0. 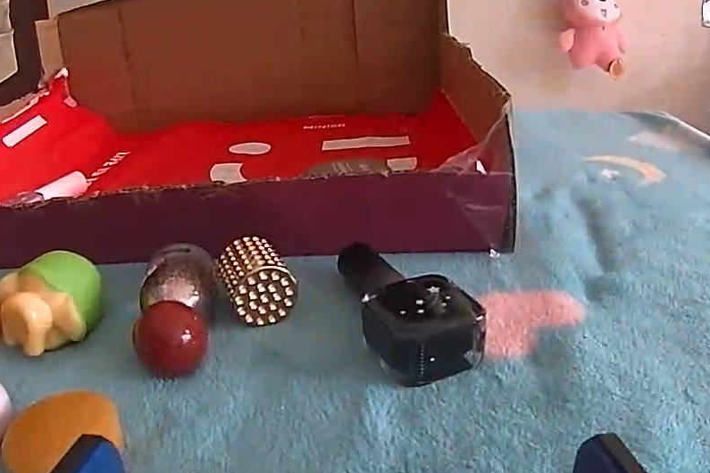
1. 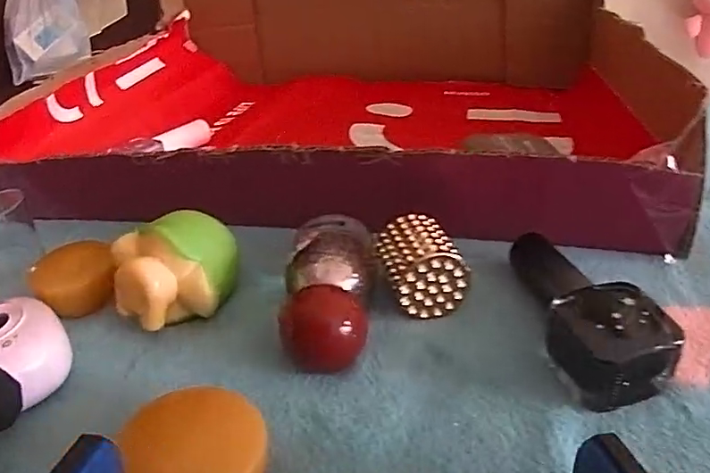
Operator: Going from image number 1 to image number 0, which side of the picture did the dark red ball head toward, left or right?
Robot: left
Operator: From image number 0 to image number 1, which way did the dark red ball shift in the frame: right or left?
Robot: right
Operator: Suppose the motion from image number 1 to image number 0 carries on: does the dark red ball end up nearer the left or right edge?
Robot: left
